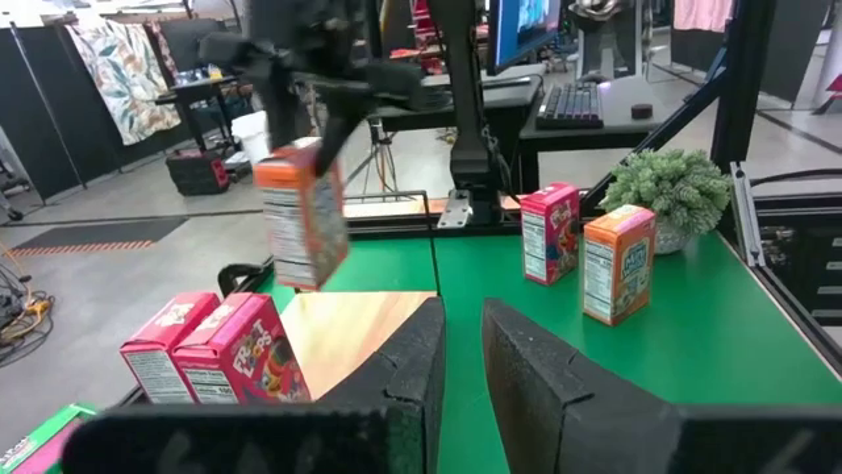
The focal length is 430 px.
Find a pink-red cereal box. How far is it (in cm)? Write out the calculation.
Location: (550, 204)
Edges: (549, 184), (549, 283)
Apparent span = 283 - 184 = 99 px
True span ≈ 13.4 cm
Distance = focal length · true span / apparent span = 430 · 13.4 / 99 = 58.2 cm
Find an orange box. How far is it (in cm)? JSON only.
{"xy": [621, 232], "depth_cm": 44.9}
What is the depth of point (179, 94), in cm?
392.9
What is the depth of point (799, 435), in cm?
3.6
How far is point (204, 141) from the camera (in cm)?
471.0
